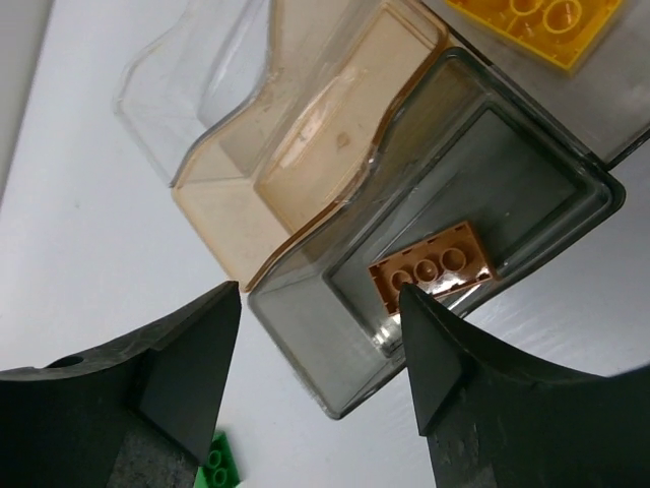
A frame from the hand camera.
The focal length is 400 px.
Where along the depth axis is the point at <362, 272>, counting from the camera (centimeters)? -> 24.9
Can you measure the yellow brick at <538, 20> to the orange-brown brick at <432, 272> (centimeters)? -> 12.3
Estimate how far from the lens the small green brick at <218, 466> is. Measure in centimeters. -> 33.9
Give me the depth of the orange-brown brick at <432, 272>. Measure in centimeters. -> 21.3
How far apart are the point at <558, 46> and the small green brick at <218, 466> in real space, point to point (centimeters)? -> 37.7
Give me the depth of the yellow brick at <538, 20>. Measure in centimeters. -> 16.2
